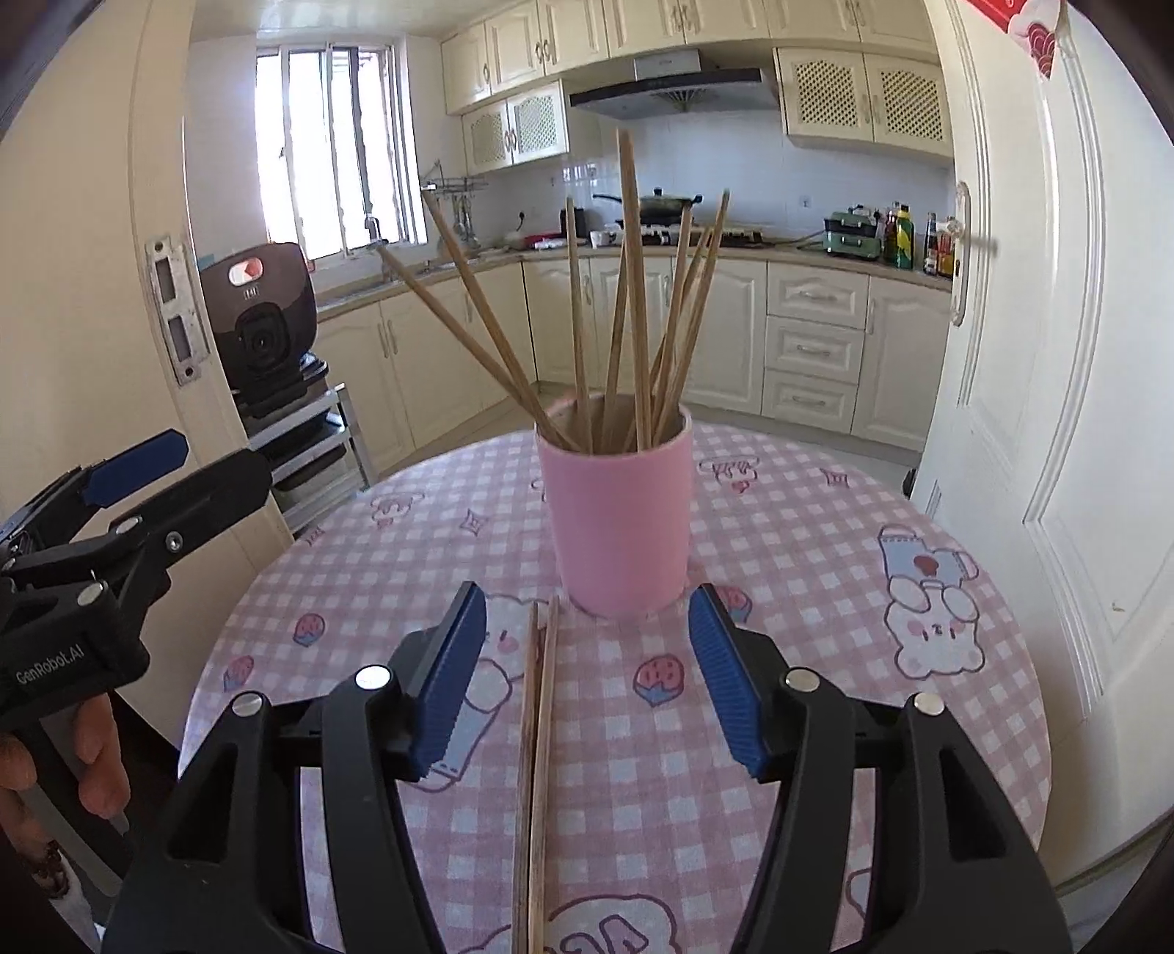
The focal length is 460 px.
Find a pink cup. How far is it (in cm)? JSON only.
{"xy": [618, 515], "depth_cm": 21.5}
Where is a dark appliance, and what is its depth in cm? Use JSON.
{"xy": [257, 323], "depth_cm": 65.0}
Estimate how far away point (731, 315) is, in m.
1.691
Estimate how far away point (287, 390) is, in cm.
76.5
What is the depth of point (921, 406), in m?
1.391
